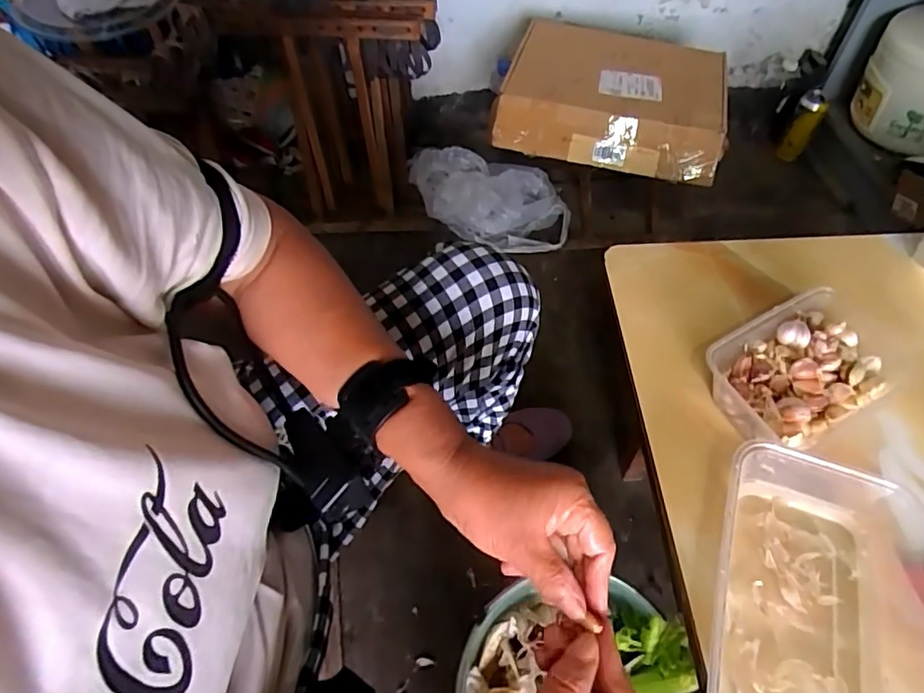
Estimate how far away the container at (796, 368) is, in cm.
48.9
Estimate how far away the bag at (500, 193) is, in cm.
108.2
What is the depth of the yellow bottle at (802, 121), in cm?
125.0
